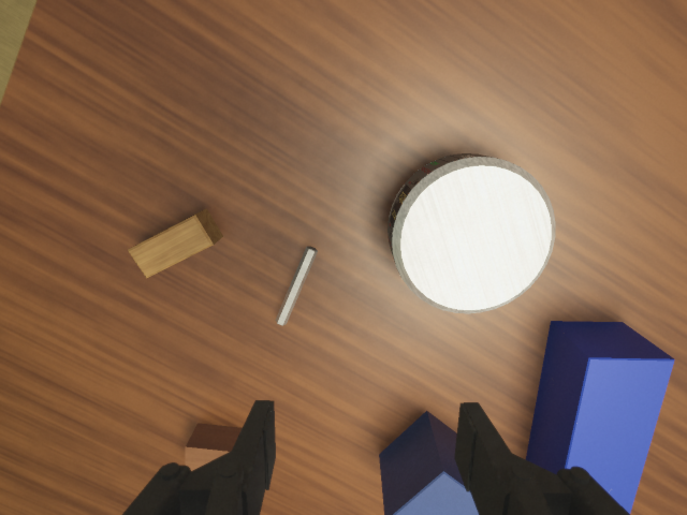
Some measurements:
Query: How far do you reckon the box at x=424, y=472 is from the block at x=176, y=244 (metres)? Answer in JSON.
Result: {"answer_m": 0.196}
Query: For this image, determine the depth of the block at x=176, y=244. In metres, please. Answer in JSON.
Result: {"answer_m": 0.231}
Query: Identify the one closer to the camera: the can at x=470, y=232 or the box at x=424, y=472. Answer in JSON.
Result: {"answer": "can"}
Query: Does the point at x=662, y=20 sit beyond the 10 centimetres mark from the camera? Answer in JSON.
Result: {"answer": true}
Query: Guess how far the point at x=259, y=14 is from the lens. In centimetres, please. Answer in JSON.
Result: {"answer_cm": 21.5}
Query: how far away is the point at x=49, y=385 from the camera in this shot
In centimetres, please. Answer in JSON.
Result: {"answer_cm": 28.4}
